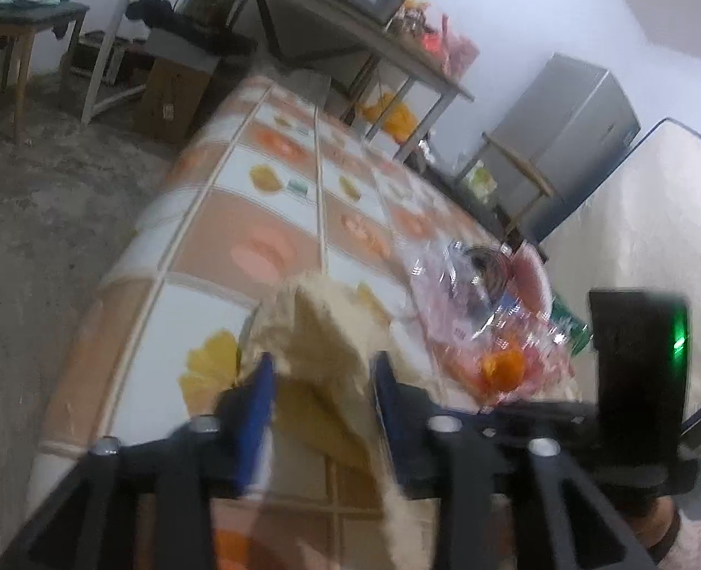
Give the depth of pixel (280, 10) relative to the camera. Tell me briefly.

About 1384 mm from the camera.

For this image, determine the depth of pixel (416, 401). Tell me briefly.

Approximately 94 mm.

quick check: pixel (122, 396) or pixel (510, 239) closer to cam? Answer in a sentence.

The nearer one is pixel (122, 396).

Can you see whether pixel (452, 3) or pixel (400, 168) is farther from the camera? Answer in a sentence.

Pixel (452, 3) is the farther one.

